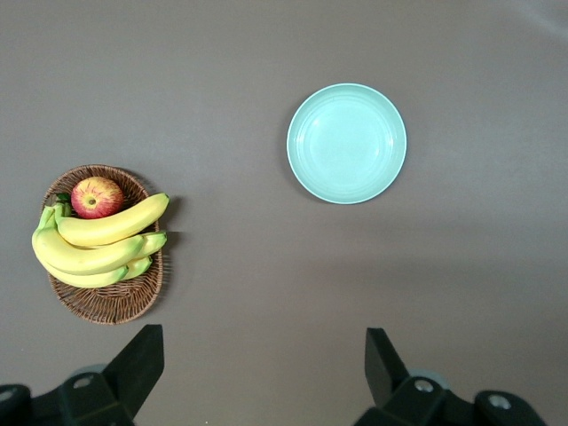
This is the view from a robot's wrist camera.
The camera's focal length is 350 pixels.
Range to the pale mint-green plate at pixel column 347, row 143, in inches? 23.3 in
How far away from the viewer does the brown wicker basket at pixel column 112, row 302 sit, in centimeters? 61.5 cm
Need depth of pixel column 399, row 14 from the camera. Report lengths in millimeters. 574 mm
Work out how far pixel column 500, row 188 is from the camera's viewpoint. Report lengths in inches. 23.6 in
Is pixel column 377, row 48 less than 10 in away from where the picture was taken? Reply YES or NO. NO
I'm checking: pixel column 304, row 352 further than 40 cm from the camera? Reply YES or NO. YES
